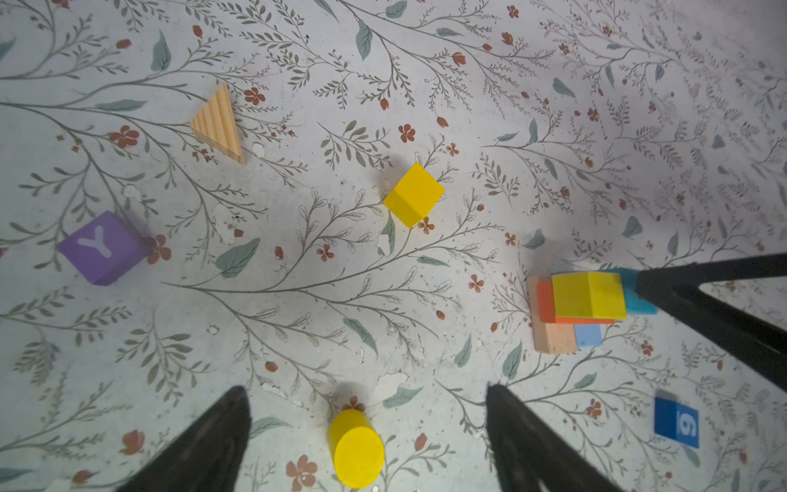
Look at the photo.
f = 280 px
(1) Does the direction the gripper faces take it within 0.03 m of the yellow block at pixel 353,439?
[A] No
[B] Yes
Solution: [A] No
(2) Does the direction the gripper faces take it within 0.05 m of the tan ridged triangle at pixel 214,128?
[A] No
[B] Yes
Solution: [A] No
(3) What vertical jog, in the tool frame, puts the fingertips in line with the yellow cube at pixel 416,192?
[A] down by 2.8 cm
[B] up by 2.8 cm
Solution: [B] up by 2.8 cm
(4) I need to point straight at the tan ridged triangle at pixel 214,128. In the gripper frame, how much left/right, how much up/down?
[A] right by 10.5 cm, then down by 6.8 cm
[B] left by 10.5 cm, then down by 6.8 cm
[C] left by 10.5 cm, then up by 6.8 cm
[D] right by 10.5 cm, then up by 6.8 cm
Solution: [C] left by 10.5 cm, then up by 6.8 cm
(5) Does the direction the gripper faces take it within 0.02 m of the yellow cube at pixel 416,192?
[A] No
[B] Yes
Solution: [A] No
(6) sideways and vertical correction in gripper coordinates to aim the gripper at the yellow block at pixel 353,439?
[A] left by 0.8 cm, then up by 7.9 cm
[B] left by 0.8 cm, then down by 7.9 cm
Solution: [B] left by 0.8 cm, then down by 7.9 cm
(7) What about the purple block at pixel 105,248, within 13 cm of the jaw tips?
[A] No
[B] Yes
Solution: [A] No
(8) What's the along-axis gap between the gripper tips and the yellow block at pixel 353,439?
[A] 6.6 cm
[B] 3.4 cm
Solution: [B] 3.4 cm
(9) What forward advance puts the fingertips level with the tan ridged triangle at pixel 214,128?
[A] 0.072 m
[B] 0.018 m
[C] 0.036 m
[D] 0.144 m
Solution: [D] 0.144 m
